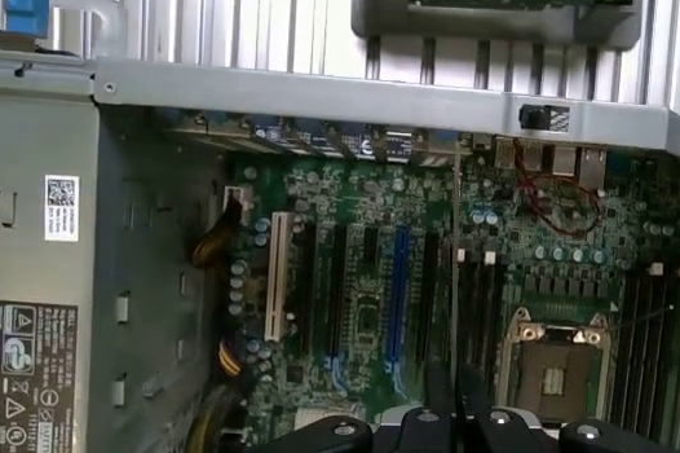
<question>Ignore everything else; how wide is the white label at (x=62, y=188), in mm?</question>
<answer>13mm, roughly.</answer>
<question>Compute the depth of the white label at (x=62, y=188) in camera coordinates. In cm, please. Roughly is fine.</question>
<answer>Close to 20cm.</answer>
